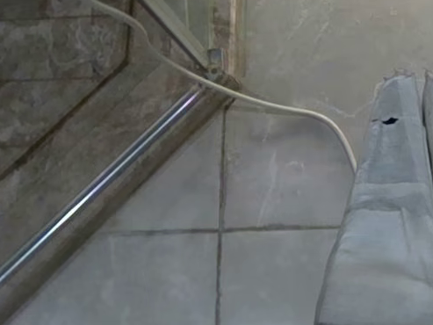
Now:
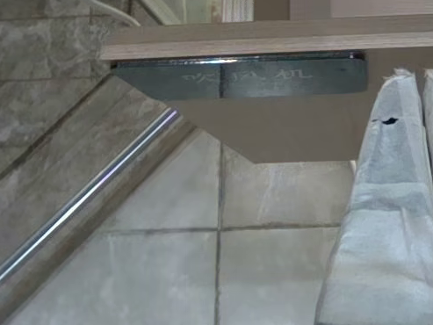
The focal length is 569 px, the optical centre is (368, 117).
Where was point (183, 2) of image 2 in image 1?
[185, 3]
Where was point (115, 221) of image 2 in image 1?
[116, 222]
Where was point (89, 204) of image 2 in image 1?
[90, 204]
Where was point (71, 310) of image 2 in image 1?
[71, 311]
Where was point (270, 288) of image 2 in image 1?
[270, 290]
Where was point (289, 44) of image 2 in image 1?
moved
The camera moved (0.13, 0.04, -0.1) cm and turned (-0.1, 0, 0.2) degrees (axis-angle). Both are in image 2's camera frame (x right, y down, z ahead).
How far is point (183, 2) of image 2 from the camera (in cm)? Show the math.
In image 1: (185, 3)
Lens distortion: small
Corrected for the turn = (185, 3) rotated by (0.1, 0, -0.2) degrees = (185, 3)
Parallax in x = 185 - 183 = 2 px, too small to triangulate
Estimated depth: about 59.3 cm
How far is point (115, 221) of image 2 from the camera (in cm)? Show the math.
In image 1: (116, 222)
Lens distortion: small
Corrected for the turn = (116, 222) rotated by (0.1, 0, -0.2) degrees = (116, 222)
Parallax in x = 116 - 115 = 1 px, too small to triangulate
Estimated depth: about 62.8 cm
